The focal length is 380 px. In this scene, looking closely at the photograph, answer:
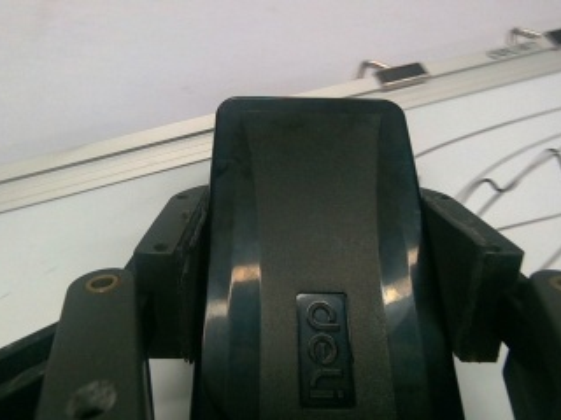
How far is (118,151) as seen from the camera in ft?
0.40

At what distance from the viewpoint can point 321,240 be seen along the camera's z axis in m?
0.08

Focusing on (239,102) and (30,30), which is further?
(30,30)

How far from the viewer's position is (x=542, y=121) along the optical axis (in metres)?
0.13

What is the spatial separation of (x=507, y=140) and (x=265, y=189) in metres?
0.10

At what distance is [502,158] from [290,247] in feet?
0.30

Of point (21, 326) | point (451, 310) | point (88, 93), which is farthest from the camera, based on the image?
point (88, 93)

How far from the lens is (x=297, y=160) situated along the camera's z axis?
84mm

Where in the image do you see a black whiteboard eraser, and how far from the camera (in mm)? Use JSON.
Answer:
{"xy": [312, 263], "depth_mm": 73}

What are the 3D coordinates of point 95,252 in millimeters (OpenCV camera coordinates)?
(-54, 12, 108)

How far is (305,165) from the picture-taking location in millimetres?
83

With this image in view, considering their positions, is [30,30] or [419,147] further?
[30,30]

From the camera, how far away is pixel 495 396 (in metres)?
0.09

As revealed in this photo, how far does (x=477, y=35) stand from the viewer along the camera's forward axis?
16.9 cm

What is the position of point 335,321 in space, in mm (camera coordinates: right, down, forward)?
(10, 20, 69)

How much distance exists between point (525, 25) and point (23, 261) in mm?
219

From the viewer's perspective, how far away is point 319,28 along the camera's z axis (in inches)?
6.66

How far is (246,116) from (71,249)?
66mm
